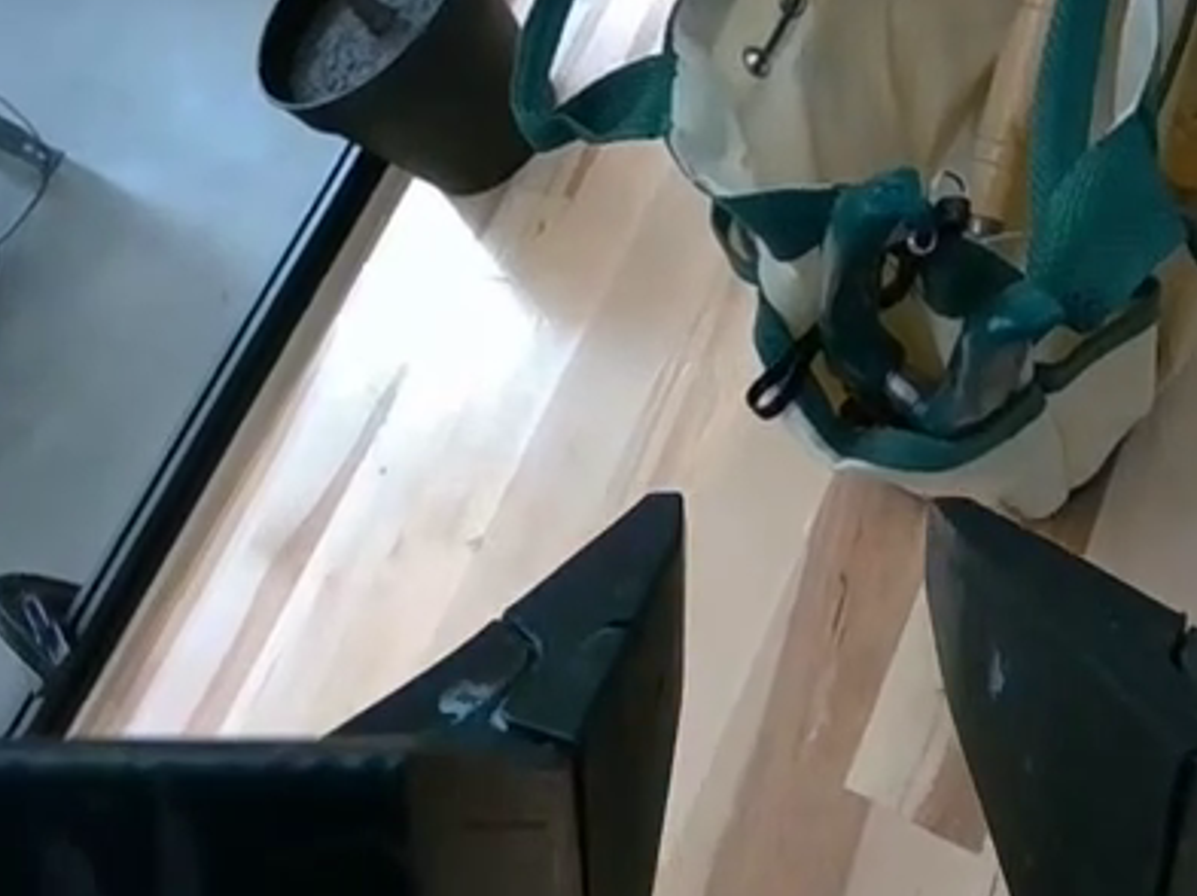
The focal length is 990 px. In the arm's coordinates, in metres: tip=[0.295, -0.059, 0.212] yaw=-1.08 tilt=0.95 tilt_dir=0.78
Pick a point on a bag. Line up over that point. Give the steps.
Bag: pixel (814, 80)
Going straight down, the gripper lands at: (1027, 818)
Gap right in the picture ≈ -0.015 m
Gap up in the picture ≈ 0.177 m
Picture right, in the arm's axes = (cos(yaw), sin(yaw)) = (cos(-1.08), sin(-1.08)) = (0.471, -0.882)
Picture up, in the arm's axes = (-sin(yaw), cos(yaw)) = (0.882, 0.471)
Move = gap right · picture right + gap up · picture up = -0.015 · (0.471, -0.882) + 0.177 · (0.882, 0.471) = (0.149, 0.097) m
Target = tip + move = (0.295, -0.059) + (0.149, 0.097) = (0.444, 0.038) m
Length of the move = √(0.149² + 0.097²) = 0.178 m
Lined up to begin with (within 0.02 m)? 0.178 ≥ 0.02, so no
